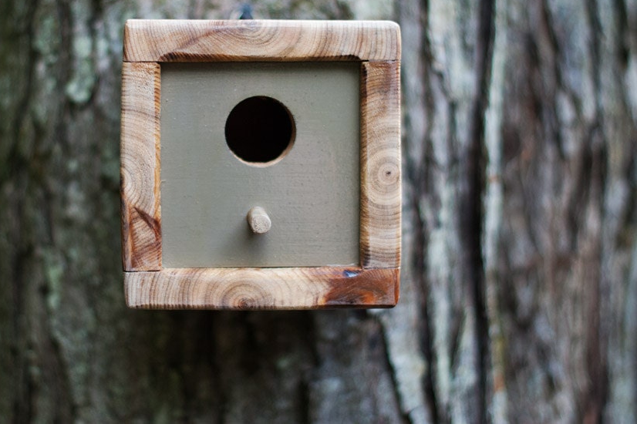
Input: how wide would u say the birdhouse at (x=261, y=165) is
Options: 14.0 centimeters | 8.6 centimeters
Output: 14.0 centimeters
Input: how long is the vertical wood plank at (x=140, y=166)
Options: 5.4 centimeters | 18.3 centimeters | 33.7 centimeters | 9.9 centimeters
Output: 9.9 centimeters
Input: I want to know how far the birdhouse at (x=261, y=165) is from the camera.
Options: 27.7 centimeters | 44.7 centimeters
Output: 44.7 centimeters
Input: Is the round entry hole's width under 3 centimeters?
Options: Yes | No
Output: No
Input: In this image, is the gray painted panel at (x=276, y=187) narrower than 4 centimeters?
Options: No | Yes
Output: No
